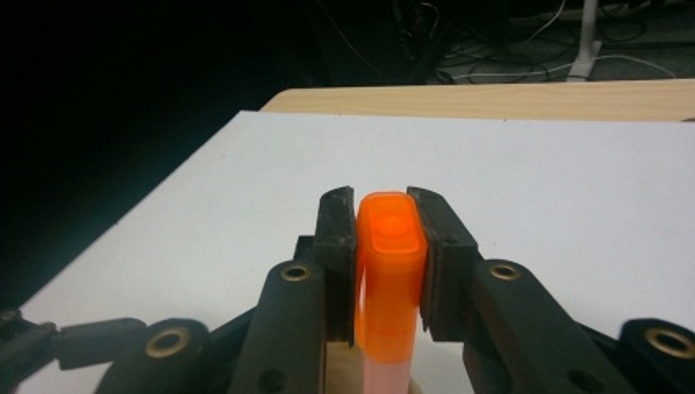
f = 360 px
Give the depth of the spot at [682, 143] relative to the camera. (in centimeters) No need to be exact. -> 25 centimeters
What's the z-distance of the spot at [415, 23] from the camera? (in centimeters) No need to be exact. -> 165 centimeters
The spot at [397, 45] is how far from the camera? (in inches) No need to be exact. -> 56 inches
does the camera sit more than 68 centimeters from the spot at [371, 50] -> Yes
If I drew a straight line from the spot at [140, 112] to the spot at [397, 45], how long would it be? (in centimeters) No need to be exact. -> 97 centimeters
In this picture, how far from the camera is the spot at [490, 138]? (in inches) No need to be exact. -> 13 inches
